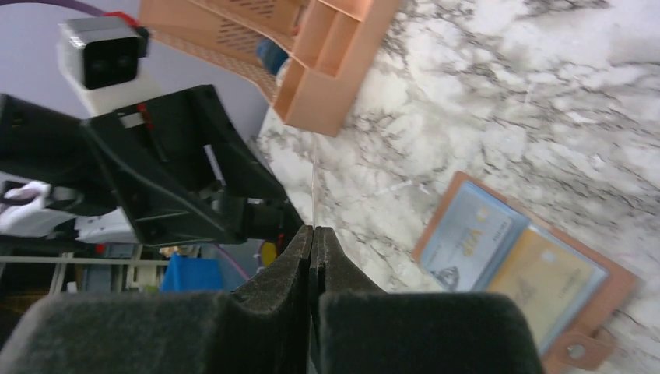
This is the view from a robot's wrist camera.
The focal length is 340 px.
Looking at this photo, is the card holder @ 578,344 or the silver VIP card @ 468,245 farther from where the picture was taken? Answer in a sentence. -> As for the card holder @ 578,344 and the silver VIP card @ 468,245, the farther away is the silver VIP card.
Q: distance between the silver VIP card @ 468,245 and the card holder @ 578,344? Report lengths in millimetres. Answer in a sentence. -> A straight line from the silver VIP card @ 468,245 to the card holder @ 578,344 would be 102 millimetres long.
Along the viewing direction, how far away is the gold-yellow card @ 542,278? Report lengths in millimetres. Answer in a sentence. -> Along the camera's viewing axis, the gold-yellow card @ 542,278 is 247 millimetres out.
Estimate the silver VIP card @ 468,245's real width, not how big it looks in the image. Report lengths in millimetres. Answer in a sentence. -> Edge to edge, the silver VIP card @ 468,245 spans 67 millimetres.
